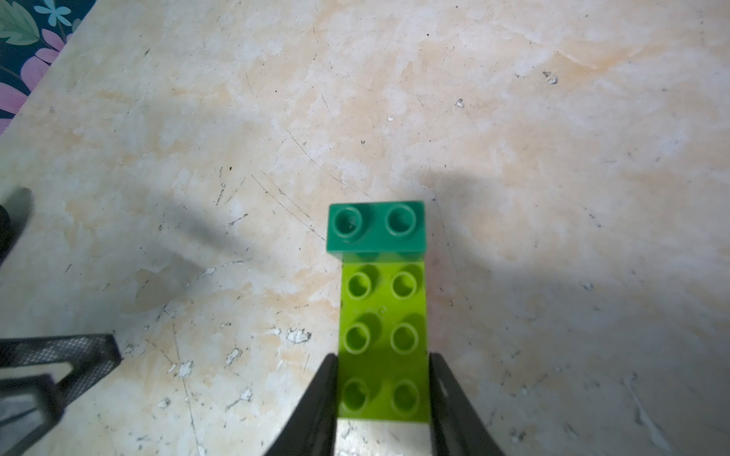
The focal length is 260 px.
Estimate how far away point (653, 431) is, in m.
0.101
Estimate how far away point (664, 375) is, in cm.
10.5
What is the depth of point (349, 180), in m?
0.165
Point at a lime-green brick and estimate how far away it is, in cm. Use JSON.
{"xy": [383, 316], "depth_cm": 9.0}
